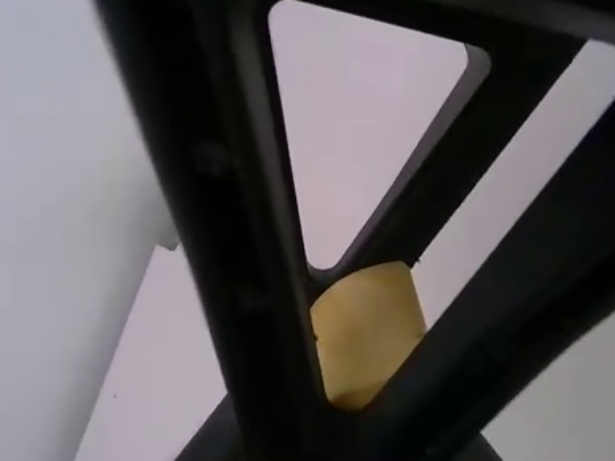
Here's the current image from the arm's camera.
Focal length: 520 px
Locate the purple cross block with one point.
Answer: I can't find the purple cross block in this picture.
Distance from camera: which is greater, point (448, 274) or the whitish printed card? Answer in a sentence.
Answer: I can't find the whitish printed card in this picture.
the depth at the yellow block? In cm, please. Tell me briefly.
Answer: About 7.7 centimetres from the camera.
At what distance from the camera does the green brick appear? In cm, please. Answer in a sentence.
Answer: I'd need a view that shows the green brick, and this one doesn't.
